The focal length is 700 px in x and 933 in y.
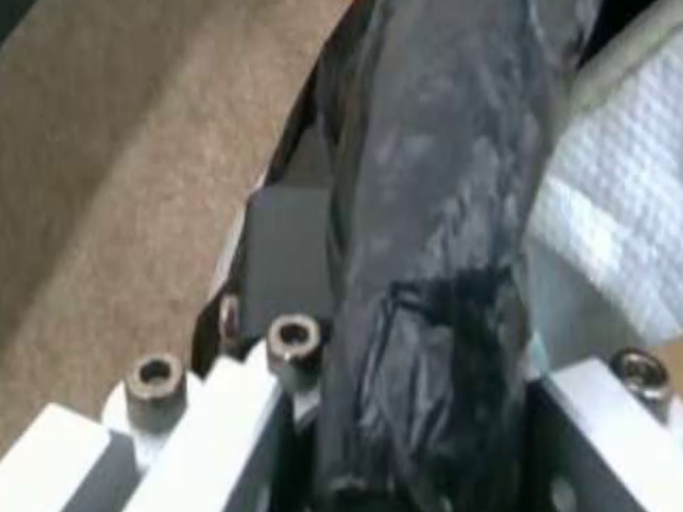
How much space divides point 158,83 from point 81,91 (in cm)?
7.9

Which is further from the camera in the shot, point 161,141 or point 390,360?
point 161,141

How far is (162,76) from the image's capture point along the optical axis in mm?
713

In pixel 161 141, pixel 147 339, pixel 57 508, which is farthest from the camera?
pixel 161 141

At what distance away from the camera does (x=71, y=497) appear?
2.90 inches

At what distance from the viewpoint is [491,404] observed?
0.247ft

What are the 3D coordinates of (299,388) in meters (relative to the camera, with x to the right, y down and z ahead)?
(-0.006, 0.013, 0.095)

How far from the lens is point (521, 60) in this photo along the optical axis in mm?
76

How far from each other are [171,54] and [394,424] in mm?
704

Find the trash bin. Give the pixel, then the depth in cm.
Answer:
[470,90], 7.6 cm

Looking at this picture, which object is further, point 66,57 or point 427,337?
point 66,57

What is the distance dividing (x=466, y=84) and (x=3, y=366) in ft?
1.79

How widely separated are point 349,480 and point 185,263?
0.58m

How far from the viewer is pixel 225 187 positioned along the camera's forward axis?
2.240 ft

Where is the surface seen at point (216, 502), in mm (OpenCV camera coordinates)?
(-13, 18, 71)

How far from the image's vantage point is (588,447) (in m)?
0.08

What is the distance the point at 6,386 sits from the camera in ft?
1.74

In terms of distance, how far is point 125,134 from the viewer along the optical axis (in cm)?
66.6
